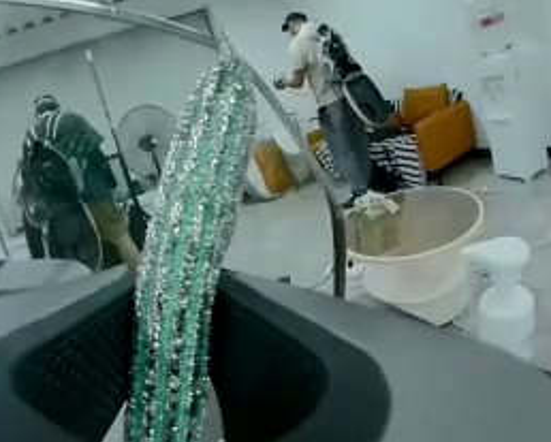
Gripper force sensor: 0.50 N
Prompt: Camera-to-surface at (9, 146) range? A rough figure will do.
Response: 3.1 m.

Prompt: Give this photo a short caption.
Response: Sparkly cloth held up in a busy room

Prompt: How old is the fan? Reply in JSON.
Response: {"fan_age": null, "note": "can't tell from the photo"}

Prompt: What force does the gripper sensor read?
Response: The gripper force sensor reads 0.50 N.

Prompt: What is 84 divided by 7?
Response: 84 divided by 7 is 12.

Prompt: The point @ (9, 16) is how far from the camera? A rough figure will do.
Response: 2.2 m.

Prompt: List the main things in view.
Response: Glittery green cloth, two people, fan, orange chair, tub, pump bottle

